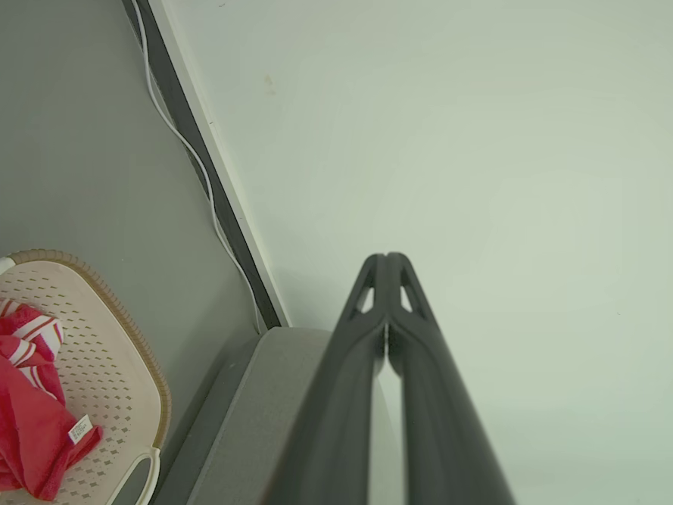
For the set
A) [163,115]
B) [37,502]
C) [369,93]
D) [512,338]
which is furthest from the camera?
[512,338]

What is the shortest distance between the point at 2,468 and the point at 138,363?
0.471 ft

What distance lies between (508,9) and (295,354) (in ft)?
1.95

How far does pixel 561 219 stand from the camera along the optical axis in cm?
59.3

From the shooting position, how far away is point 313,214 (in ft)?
2.31

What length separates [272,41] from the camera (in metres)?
0.51

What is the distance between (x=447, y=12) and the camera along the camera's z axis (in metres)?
0.44

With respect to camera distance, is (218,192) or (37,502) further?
(218,192)

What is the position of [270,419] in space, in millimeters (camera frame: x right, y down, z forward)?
(-98, 251, 572)

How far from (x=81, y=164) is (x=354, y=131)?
1.231 feet

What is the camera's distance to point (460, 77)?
48.9 cm

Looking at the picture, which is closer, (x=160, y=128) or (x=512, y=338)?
(x=160, y=128)

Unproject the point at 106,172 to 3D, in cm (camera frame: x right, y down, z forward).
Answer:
(-32.0, -11.2, 54.1)

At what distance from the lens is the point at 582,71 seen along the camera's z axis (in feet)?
1.46

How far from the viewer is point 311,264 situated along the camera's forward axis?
2.596 feet

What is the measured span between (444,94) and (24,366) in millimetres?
587

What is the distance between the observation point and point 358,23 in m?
0.47

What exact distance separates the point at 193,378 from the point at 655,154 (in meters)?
0.83

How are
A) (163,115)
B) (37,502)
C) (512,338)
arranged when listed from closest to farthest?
(37,502) < (163,115) < (512,338)

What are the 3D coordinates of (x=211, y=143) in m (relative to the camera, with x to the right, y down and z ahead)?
(-0.209, -0.185, 0.646)

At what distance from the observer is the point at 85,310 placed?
0.37m

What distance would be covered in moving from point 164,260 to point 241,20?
1.273ft

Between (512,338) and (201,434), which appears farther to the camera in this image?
(512,338)
